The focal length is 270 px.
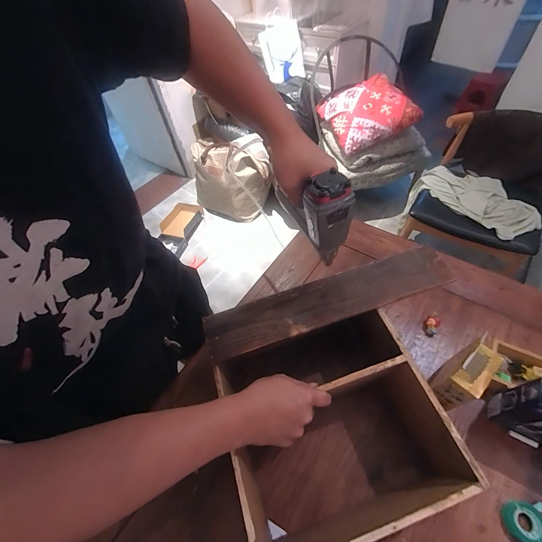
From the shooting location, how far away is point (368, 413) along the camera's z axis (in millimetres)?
515

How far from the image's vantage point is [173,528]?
451 mm

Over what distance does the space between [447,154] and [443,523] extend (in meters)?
1.388

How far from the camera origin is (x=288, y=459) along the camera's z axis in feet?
1.620

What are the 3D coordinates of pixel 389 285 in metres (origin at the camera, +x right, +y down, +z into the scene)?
(0.205, 0.026, 0.472)

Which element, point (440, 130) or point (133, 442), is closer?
point (133, 442)

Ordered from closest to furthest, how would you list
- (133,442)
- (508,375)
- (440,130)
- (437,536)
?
(133,442) → (437,536) → (508,375) → (440,130)

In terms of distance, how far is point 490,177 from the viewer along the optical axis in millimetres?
1253

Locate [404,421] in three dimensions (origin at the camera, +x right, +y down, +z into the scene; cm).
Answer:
(23.7, 26.8, 48.5)

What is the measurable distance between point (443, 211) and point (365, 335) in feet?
3.190

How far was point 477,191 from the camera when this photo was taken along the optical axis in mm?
1198

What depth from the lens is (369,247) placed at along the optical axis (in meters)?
0.755

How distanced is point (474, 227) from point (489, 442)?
3.102ft

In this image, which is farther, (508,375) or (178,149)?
(178,149)

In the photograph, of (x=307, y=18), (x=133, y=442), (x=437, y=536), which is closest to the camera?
(x=133, y=442)

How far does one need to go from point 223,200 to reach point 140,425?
1671 mm

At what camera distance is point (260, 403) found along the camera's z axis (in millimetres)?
350

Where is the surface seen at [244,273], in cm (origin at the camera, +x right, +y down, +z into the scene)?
(-16.2, 1.2, 167.4)

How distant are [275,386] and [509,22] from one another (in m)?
2.158

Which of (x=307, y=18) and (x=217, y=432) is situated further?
(x=307, y=18)

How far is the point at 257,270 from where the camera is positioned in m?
1.691

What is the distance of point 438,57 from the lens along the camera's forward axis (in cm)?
171.3

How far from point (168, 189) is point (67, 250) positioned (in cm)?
215.0
